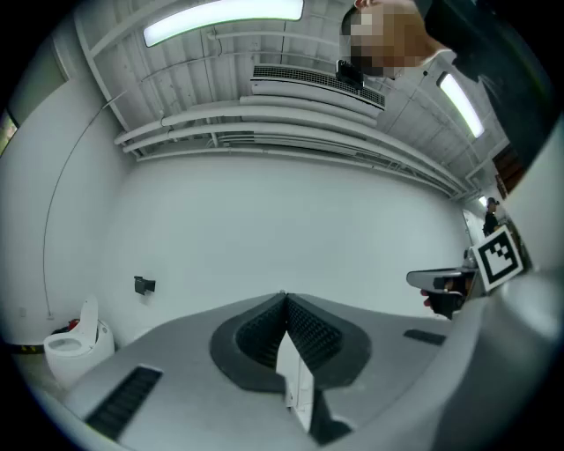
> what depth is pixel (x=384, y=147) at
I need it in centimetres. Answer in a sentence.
In camera coordinates, pixel (x=384, y=147) has a depth of 118.0 centimetres.
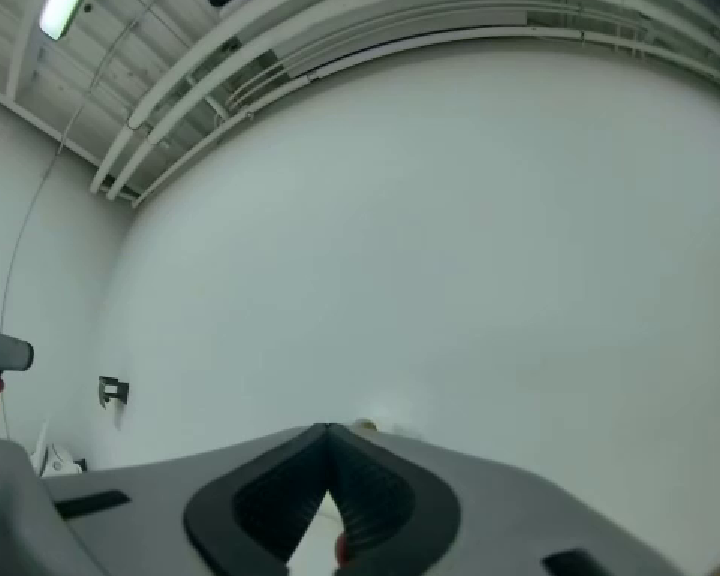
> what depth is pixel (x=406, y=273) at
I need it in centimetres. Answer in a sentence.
In camera coordinates, pixel (x=406, y=273) has a depth of 42.3 centimetres.
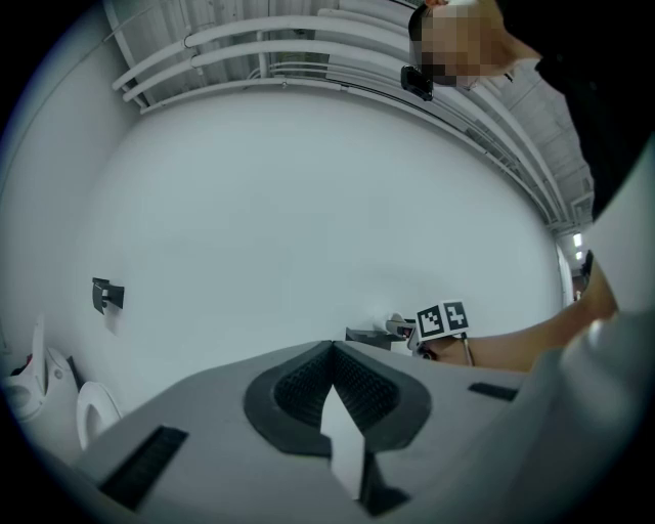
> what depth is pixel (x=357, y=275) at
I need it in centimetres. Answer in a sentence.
In camera coordinates, pixel (x=357, y=275) has a depth of 50.7 centimetres.
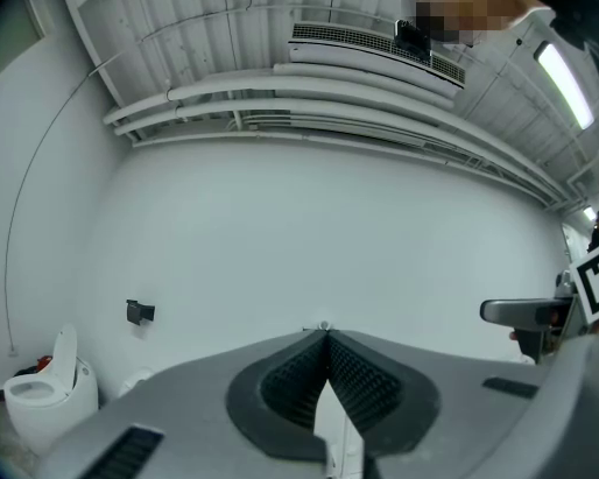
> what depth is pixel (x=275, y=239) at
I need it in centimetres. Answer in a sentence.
In camera coordinates, pixel (x=275, y=239) has a depth of 107.7 centimetres.
